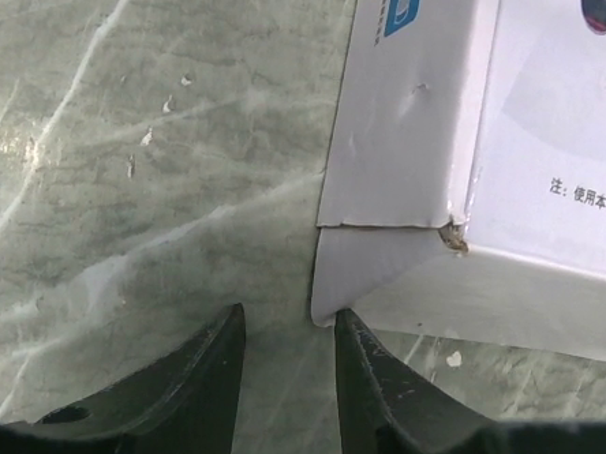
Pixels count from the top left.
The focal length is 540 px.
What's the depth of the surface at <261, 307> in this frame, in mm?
156 millimetres
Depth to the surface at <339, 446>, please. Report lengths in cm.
16.7 centimetres
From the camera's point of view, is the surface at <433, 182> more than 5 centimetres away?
Yep
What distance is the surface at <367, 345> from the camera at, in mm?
110 millimetres
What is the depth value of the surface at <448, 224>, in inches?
4.3 inches
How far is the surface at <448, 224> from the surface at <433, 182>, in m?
0.010 metres
